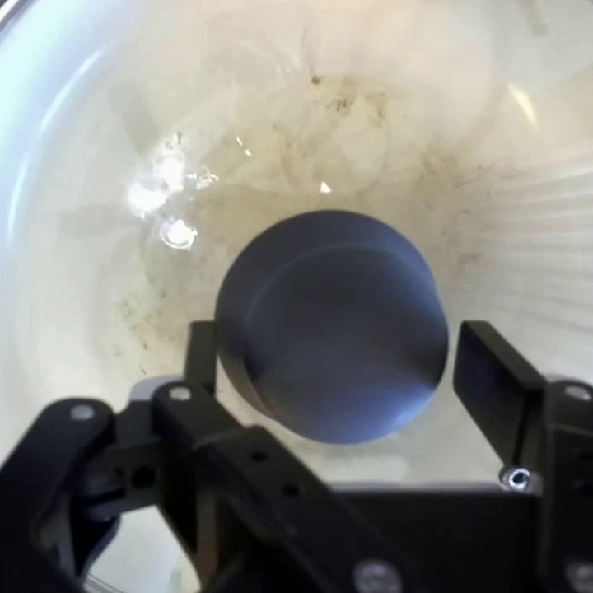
Looking at the picture, what's the actual width of the knob?
2.5 in
